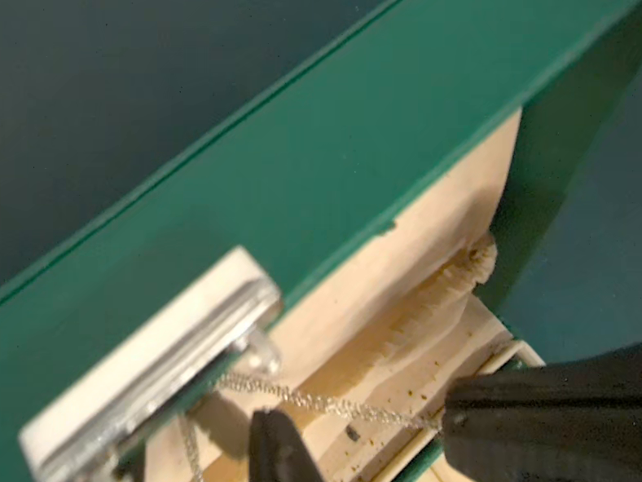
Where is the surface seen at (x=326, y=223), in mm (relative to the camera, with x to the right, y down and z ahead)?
(0, -3, 78)

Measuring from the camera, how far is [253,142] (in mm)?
83

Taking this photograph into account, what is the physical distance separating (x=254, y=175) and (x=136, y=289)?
23 millimetres

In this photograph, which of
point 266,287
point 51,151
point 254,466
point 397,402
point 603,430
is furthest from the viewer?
point 51,151

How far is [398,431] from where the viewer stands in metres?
0.229

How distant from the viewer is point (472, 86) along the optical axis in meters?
0.088

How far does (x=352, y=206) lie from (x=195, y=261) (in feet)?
0.074

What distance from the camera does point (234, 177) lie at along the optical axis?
8.1 centimetres

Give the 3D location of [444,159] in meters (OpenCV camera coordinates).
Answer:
(0.017, -0.011, 0.083)

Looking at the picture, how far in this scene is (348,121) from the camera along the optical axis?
0.279ft

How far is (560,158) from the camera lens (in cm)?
15.8

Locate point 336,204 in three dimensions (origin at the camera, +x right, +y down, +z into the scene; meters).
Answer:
(0.002, -0.005, 0.079)

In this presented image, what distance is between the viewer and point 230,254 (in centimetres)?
7.1

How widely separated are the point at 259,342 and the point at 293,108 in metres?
0.035

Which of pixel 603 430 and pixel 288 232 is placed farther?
pixel 603 430

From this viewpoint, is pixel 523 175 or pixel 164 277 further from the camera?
pixel 523 175

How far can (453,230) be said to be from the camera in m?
0.182

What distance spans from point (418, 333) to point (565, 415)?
0.069 metres

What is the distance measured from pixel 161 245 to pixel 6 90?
0.843 ft

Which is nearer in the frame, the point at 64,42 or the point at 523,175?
the point at 523,175

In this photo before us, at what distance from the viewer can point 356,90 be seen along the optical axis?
0.288ft

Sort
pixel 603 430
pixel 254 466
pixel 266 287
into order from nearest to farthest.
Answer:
1. pixel 266 287
2. pixel 254 466
3. pixel 603 430

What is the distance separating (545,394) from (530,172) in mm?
55
